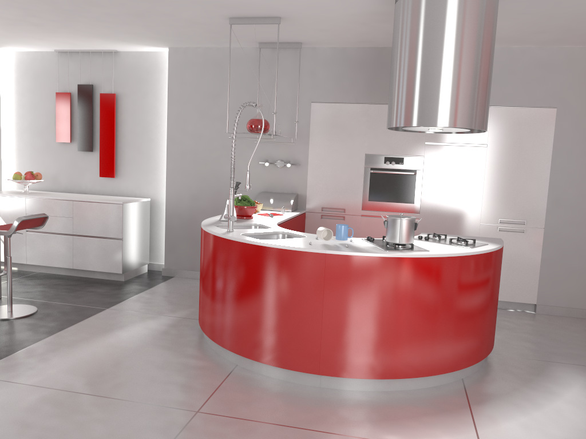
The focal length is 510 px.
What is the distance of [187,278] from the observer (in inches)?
230

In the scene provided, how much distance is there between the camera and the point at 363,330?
3079 mm

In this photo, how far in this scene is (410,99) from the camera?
3.14 metres

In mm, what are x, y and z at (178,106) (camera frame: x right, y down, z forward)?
(-1282, -1275, 5697)

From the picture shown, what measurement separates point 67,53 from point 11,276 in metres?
3.14

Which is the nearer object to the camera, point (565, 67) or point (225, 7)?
point (225, 7)

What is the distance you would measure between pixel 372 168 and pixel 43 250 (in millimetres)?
3772

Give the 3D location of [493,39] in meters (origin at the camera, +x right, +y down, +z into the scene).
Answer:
(1.24, -1.11, 3.14)

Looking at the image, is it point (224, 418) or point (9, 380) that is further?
point (9, 380)

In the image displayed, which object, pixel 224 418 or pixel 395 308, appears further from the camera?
pixel 395 308

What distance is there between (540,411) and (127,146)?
507 centimetres

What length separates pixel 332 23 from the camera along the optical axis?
4.37 m

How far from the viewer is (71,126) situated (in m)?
6.25

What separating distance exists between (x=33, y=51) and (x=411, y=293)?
5.64 m

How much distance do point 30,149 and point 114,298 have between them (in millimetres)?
2720

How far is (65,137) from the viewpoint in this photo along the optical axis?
20.4 feet

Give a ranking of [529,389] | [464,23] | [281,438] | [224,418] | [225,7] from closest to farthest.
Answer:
[281,438] < [224,418] < [464,23] < [529,389] < [225,7]

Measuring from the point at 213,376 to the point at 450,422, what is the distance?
1460 mm

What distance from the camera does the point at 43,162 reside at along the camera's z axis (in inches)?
251

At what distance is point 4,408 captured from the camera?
2.74 meters

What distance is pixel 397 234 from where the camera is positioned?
3168 millimetres

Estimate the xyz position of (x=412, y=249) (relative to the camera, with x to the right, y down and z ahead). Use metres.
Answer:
(0.75, 0.19, 3.19)

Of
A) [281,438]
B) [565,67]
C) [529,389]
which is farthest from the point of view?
[565,67]
